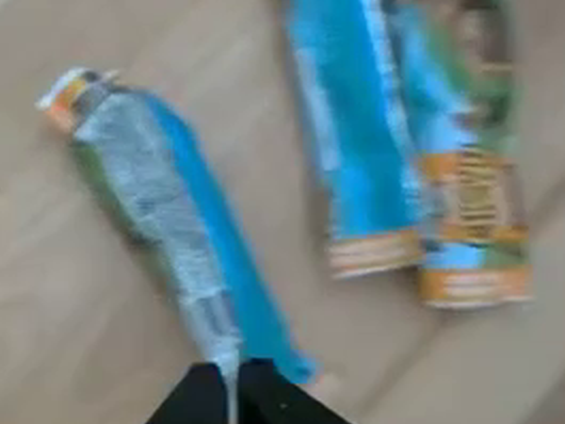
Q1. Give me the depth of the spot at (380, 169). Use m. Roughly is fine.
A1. 0.24 m.

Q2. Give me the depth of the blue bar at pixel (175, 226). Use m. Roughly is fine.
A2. 0.22 m.

